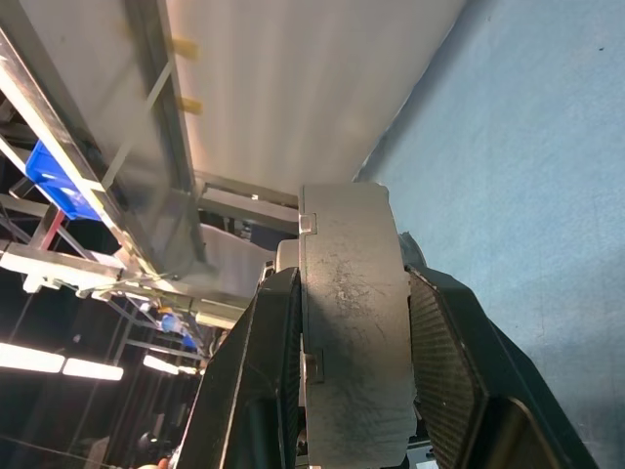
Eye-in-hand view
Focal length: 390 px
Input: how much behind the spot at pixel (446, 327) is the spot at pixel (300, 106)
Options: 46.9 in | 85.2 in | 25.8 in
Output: 25.8 in
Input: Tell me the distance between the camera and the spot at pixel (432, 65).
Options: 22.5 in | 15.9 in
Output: 22.5 in
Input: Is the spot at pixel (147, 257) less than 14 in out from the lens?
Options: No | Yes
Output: No
